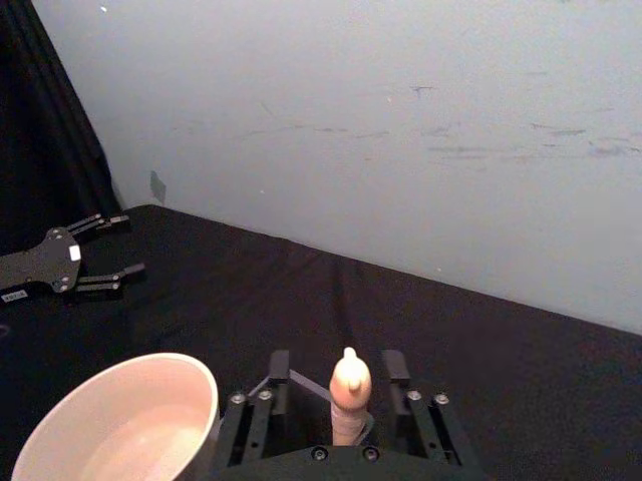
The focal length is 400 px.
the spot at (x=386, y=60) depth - 39 centimetres
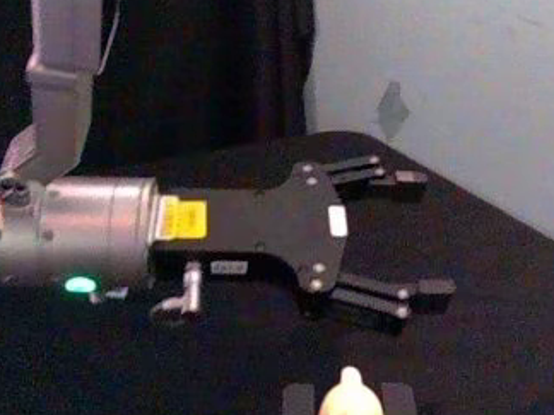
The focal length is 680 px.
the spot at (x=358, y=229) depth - 63 centimetres
